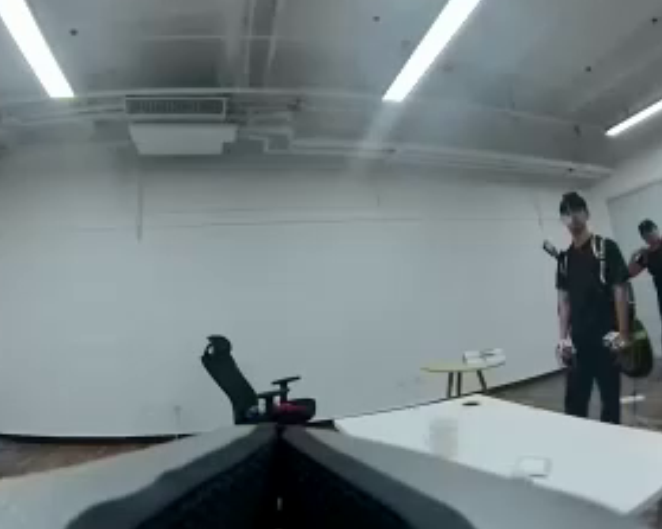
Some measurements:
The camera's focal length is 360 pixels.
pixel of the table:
x=563, y=461
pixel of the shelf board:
No shelf board visible
